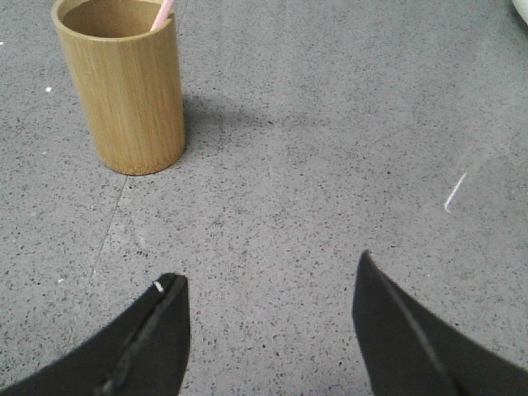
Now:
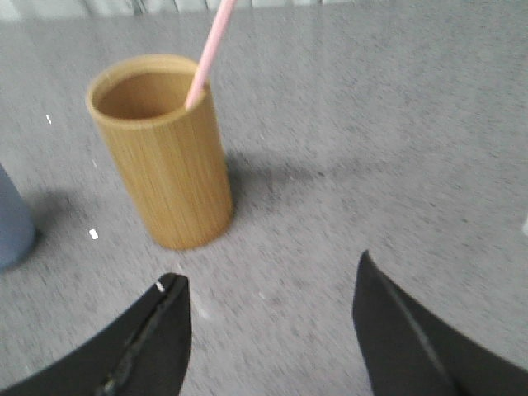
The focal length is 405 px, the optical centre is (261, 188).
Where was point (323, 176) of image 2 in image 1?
[272, 124]
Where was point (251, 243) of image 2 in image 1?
[199, 175]
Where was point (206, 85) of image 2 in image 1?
[172, 14]
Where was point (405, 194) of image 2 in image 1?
[342, 146]
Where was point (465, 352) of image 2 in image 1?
on the gripper
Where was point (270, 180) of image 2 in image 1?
[222, 122]
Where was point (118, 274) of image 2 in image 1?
[67, 190]
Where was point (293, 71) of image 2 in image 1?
[255, 28]
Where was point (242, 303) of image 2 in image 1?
[185, 223]
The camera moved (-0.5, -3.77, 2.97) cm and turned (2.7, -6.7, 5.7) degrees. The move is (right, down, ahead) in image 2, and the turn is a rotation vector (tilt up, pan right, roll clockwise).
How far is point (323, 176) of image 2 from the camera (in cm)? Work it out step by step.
Same point in image 1: (272, 124)
Lens distortion: small
Without the rotation = (272, 124) rotated by (-2.7, 6.7, -5.7) degrees = (314, 140)
Shift in y = 140 - 176 = -36 px
Pixels from centre = 140 - 188 = -48 px
Depth = (focal length * move down - pixels from centre * move ahead) / shift = (405 * (-3.77) - (-48) * 2.97) / (-36) = (-1526.85 - (-142.56)) / (-36) = -1384.29 / (-36) = 38.5 cm
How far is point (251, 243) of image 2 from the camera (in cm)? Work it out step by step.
Same point in image 1: (199, 175)
Lens distortion: small
Without the rotation = (199, 175) rotated by (-2.7, 6.7, -5.7) degrees = (247, 198)
Shift in y = 198 - 243 = -45 px
Pixels from centre = 198 - 188 = 10 px
Depth = (focal length * move down - pixels from centre * move ahead) / shift = (405 * (-3.77) - 10 * 2.97) / (-45) = (-1526.85 - 29.7) / (-45) = -1556.55 / (-45) = 34.6 cm
